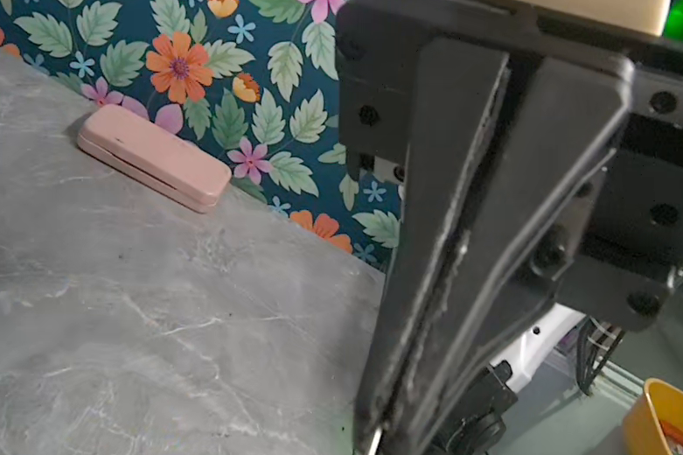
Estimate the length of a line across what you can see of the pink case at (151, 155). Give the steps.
Physical size: about 16.6 cm
Edges: (84, 119), (222, 193)
Size in pixels = sqrt((222 - 84)^2 + (193 - 119)^2) = 157 px
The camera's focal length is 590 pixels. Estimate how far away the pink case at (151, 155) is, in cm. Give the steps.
Depth = focal length * physical size / size in pixels = 590 * 16.6 / 157 = 62.4 cm
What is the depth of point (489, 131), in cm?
12.5
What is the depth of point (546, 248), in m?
0.14
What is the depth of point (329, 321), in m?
0.64
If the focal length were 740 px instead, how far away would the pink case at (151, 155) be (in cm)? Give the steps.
Depth = focal length * physical size / size in pixels = 740 * 16.6 / 157 = 78.2 cm
